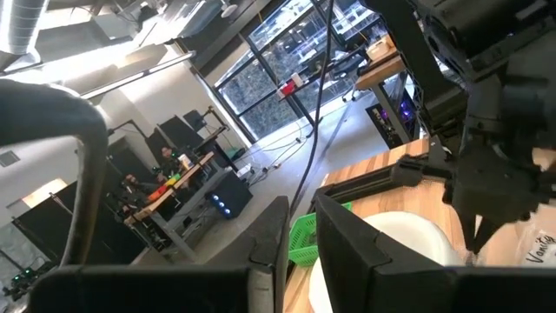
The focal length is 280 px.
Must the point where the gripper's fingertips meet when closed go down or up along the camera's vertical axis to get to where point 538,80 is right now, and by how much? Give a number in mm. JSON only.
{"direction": "up", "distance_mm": 73}

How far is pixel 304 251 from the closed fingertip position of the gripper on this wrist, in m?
0.480

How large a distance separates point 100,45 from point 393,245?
4371 millimetres

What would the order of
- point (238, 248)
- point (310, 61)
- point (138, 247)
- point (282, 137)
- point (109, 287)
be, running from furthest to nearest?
point (282, 137) > point (310, 61) > point (138, 247) > point (238, 248) > point (109, 287)

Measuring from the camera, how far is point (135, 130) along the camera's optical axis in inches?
173.64

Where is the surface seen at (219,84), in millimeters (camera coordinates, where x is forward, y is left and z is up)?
(5406, 1162, 1432)

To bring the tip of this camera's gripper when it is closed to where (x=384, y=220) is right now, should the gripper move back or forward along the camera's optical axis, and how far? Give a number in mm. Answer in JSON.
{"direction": "forward", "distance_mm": 119}

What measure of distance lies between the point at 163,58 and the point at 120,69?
31.14 inches

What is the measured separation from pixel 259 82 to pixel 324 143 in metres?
1.870

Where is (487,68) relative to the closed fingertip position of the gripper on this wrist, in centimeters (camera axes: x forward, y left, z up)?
(11.0, -15.4, 9.1)

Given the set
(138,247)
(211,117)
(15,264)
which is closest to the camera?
(15,264)

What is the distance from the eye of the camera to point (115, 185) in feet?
11.884

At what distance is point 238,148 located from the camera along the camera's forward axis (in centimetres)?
556.0

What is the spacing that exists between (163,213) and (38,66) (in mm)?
2136

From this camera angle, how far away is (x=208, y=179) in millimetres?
4086

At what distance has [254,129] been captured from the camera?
566.6 centimetres

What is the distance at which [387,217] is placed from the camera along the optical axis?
8.96 inches

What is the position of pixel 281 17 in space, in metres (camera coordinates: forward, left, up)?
(4.353, -0.020, 2.197)

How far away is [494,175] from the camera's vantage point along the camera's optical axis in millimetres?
230

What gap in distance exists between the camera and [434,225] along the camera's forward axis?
0.192 meters

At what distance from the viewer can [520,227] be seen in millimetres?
377

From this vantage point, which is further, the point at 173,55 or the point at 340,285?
the point at 173,55

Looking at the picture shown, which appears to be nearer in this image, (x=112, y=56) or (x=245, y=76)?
(x=112, y=56)

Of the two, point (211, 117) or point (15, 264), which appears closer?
point (15, 264)

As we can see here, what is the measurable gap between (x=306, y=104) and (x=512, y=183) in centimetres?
489.5

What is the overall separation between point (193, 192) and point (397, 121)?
2858 mm

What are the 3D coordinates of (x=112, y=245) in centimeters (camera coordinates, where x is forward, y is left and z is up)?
(378.2, 226.9, -117.1)
